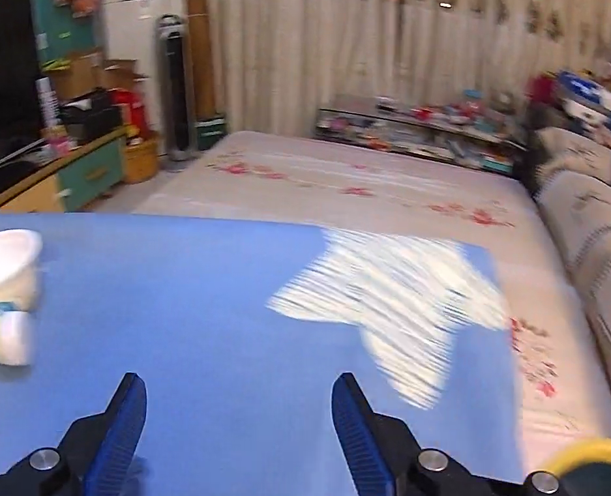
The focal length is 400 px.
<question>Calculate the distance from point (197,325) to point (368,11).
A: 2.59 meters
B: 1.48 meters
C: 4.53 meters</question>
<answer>A</answer>
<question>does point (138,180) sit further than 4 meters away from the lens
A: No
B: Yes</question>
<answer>A</answer>
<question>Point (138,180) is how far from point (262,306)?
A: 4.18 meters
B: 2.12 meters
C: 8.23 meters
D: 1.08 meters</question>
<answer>B</answer>
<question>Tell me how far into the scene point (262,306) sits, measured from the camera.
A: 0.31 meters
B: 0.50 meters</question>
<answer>A</answer>
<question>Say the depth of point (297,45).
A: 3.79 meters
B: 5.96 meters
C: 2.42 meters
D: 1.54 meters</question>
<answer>C</answer>
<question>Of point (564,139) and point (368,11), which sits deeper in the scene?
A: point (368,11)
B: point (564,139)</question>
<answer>A</answer>
